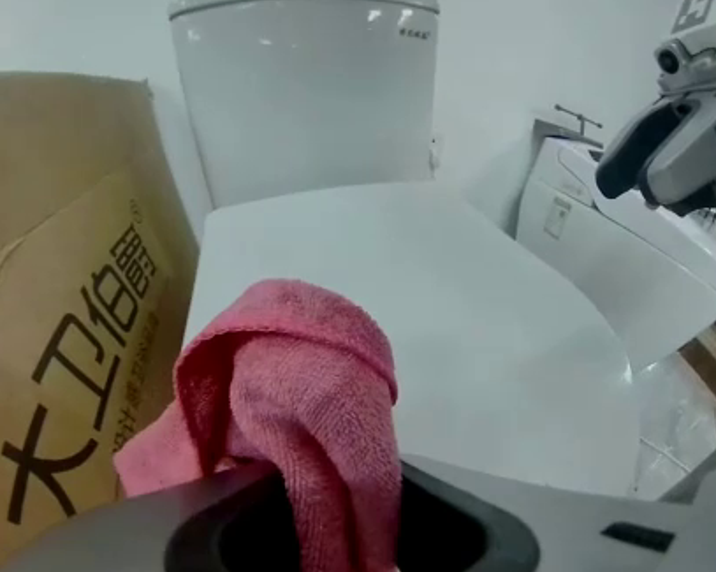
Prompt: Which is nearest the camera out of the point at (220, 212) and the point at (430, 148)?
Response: Closer: the point at (220, 212)

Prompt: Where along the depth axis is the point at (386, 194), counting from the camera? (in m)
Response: I'd estimate 0.366 m.

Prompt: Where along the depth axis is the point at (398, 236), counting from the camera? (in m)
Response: 0.295 m.

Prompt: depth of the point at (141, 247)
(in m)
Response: Close to 0.302 m.

